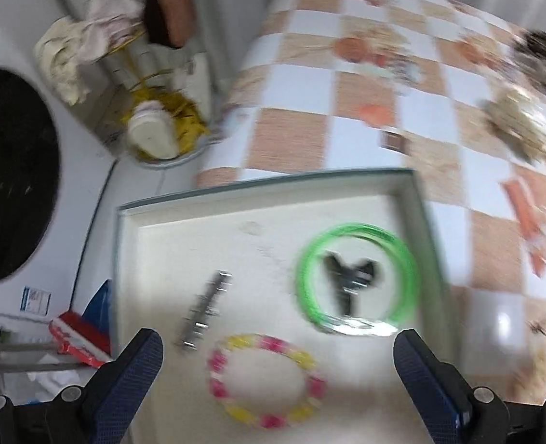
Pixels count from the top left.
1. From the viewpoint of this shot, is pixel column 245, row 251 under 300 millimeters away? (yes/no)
yes
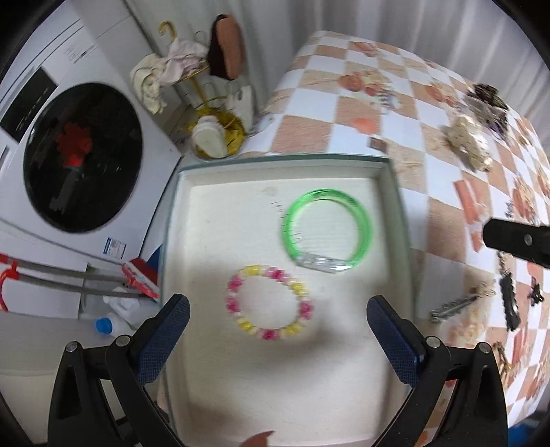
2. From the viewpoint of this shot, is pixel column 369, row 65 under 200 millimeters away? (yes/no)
no
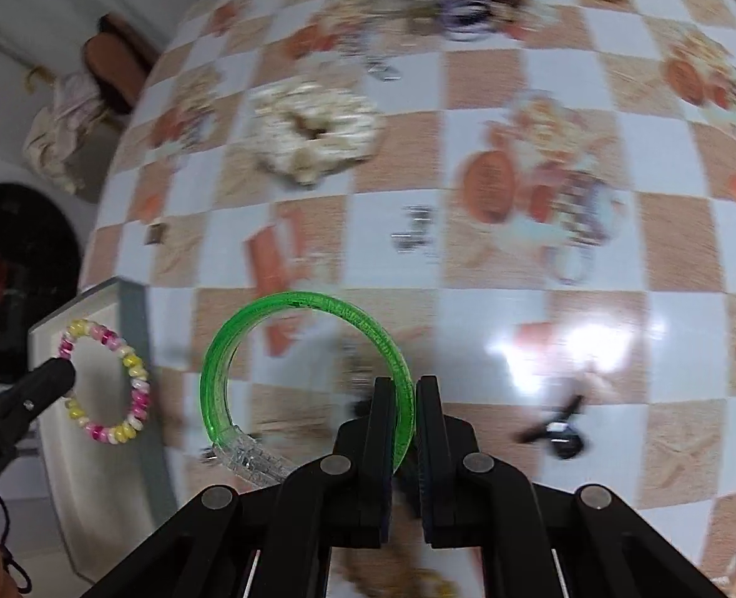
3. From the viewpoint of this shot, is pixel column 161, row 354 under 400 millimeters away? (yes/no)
yes
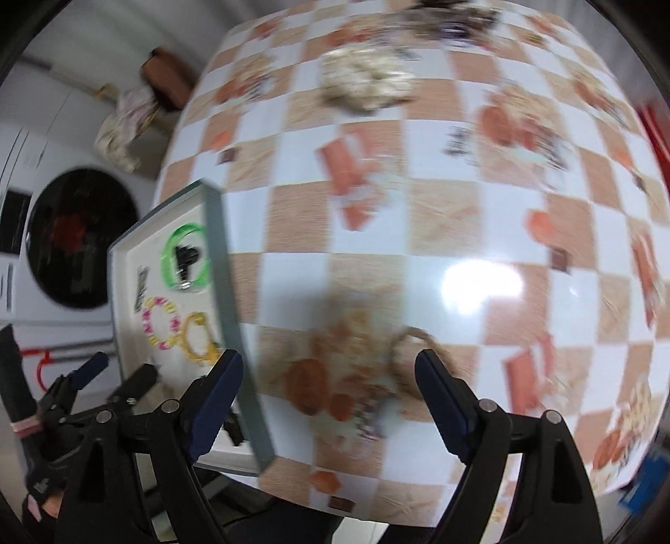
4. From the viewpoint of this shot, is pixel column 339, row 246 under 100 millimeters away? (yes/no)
no
